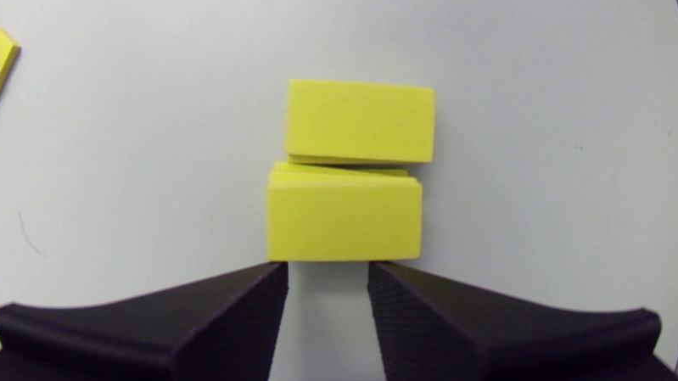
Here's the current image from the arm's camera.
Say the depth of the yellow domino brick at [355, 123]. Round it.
11 cm
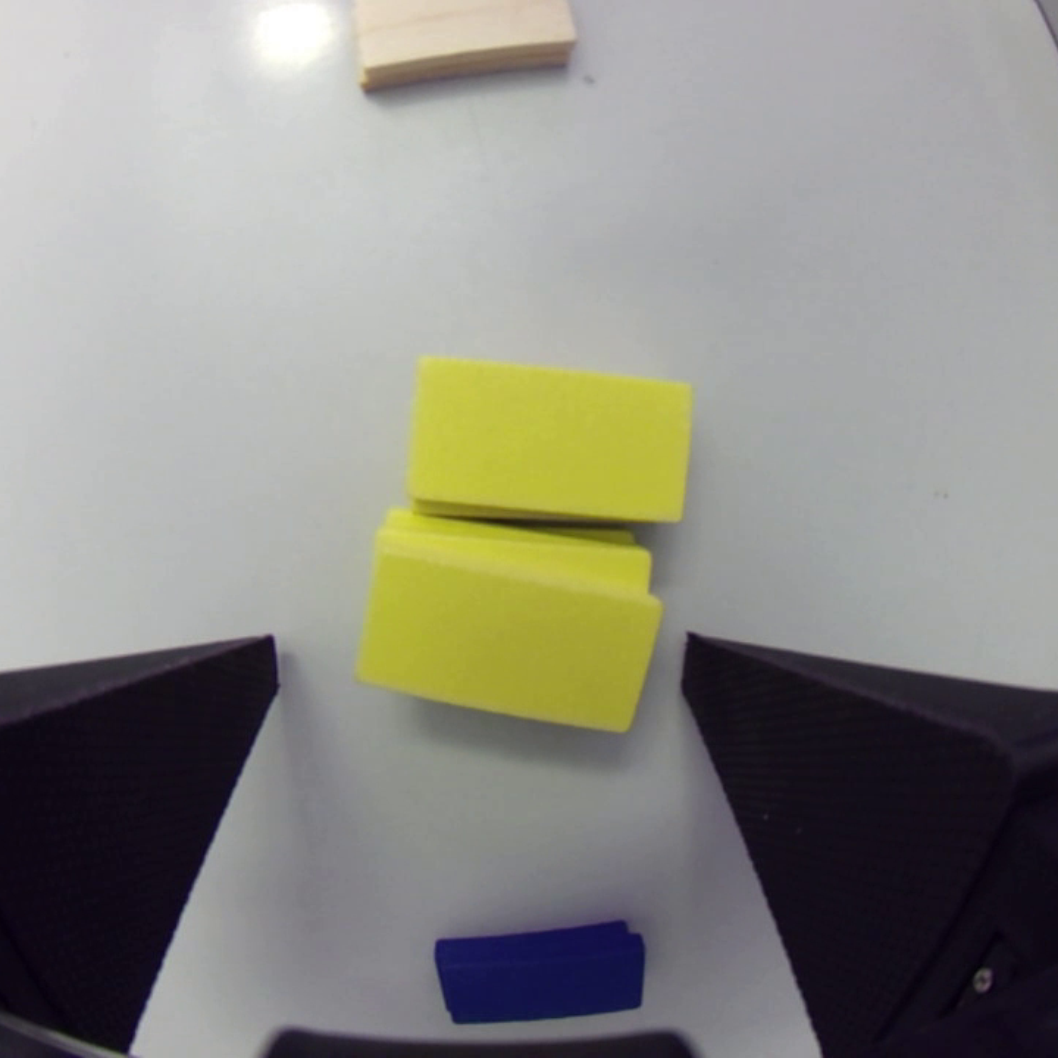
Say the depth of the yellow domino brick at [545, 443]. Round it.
10 cm
